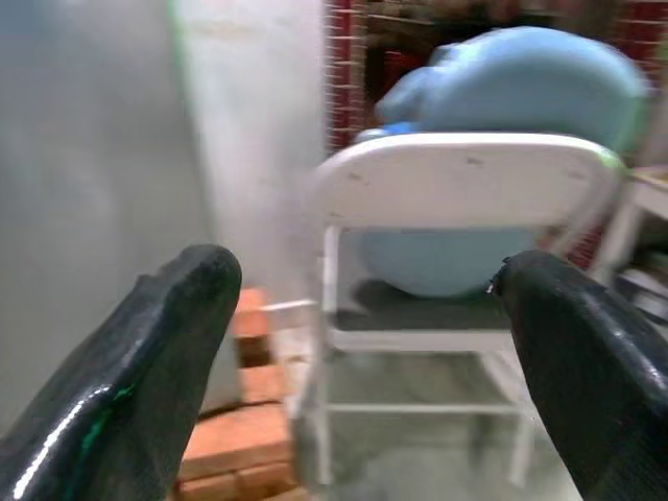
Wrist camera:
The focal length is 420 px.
In this image, the depth of the white folding chair seen at (459, 177) is roughly 55.7 centimeters.
The camera sees the spot at (535, 311) at a depth of 8.3 centimeters.
The distance of the white folding chair seen at (459, 177) from the spot at (207, 342) is about 52.5 centimeters.
